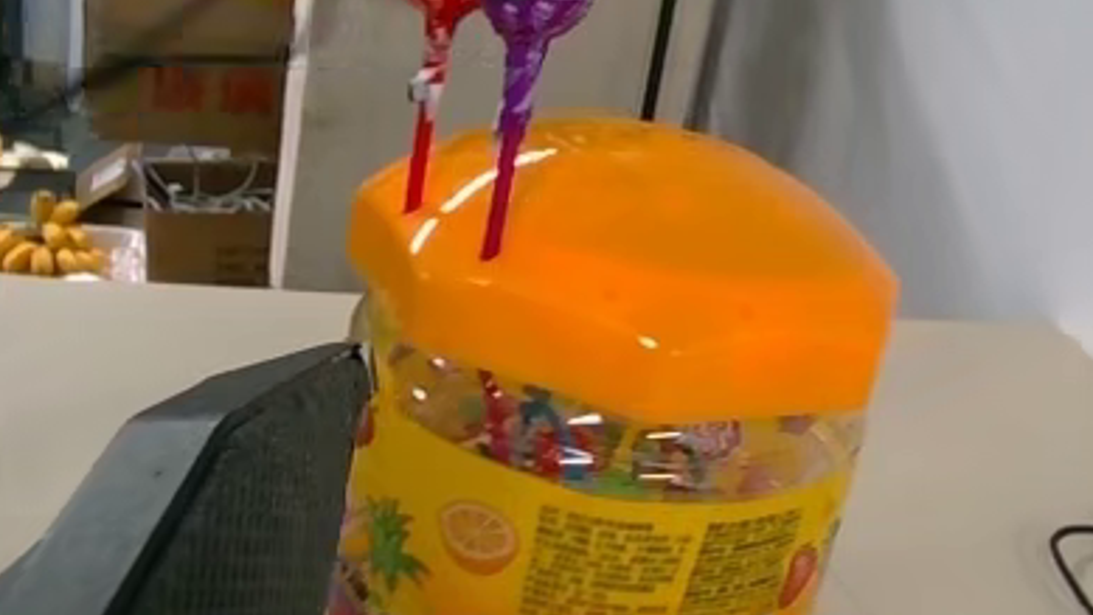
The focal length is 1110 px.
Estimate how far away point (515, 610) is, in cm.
25.5
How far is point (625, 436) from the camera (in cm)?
24.4
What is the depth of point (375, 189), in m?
0.27
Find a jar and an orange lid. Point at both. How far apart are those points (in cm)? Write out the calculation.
Jar: pixel (605, 453), depth ~ 24.4 cm
Orange lid: pixel (670, 285), depth ~ 24.5 cm
Offset across the image ~ 4.0 cm
Depth offset = 24.5 - 24.4 = 0.1 cm
Distance = sqrt(offset across the image**2 + depth offset**2) = sqrt(4.0**2 + 0.1**2) = 4.0 cm
